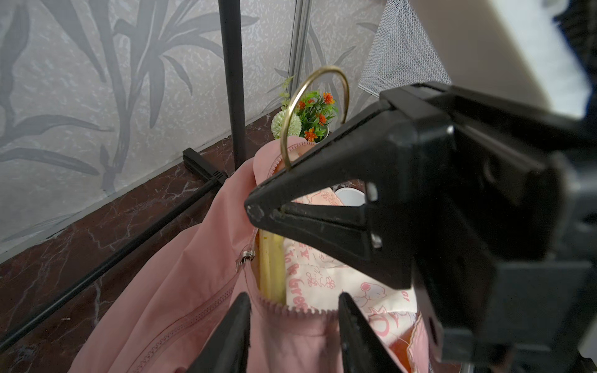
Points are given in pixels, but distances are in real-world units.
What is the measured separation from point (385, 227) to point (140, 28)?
1.637ft

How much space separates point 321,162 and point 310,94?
433 millimetres

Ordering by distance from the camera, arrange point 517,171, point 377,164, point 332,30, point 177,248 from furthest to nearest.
point 332,30
point 177,248
point 377,164
point 517,171

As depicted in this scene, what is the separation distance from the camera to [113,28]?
33.7cm

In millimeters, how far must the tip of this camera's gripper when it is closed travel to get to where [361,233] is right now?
42

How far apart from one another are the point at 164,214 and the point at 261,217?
0.404 m

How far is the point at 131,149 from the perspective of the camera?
0.460m

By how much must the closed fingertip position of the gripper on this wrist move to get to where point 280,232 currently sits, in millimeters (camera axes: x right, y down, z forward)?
(-9, -28, 12)

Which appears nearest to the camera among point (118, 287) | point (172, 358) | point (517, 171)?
point (517, 171)

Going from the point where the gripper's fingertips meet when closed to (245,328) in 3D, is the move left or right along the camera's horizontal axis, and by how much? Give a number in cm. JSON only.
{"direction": "left", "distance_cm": 2.0}

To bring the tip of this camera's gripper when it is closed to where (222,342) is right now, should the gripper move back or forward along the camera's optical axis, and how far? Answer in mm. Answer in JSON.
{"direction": "back", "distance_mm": 29}

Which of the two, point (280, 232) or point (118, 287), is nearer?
point (280, 232)

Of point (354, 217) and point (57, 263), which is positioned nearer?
point (354, 217)

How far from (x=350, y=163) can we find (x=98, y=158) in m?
0.544

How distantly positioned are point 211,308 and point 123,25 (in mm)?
436

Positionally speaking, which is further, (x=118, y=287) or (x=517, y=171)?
(x=118, y=287)

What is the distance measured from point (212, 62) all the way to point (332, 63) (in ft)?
1.156

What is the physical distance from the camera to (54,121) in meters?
0.341

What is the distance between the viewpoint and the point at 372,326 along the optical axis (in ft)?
0.454

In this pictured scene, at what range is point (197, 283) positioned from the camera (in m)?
0.233

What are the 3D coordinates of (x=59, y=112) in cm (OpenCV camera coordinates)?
(-38.9, -11.1, 34.1)

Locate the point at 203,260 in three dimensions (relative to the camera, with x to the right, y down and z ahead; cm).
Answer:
(-10.8, 8.1, 24.2)

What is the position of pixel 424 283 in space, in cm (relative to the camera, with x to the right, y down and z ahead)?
(4.2, 3.1, 7.0)

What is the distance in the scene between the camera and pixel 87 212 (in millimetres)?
425

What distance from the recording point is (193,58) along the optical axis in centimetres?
46.2

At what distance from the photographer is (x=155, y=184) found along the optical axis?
0.488 meters

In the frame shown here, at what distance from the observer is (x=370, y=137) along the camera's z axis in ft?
0.219
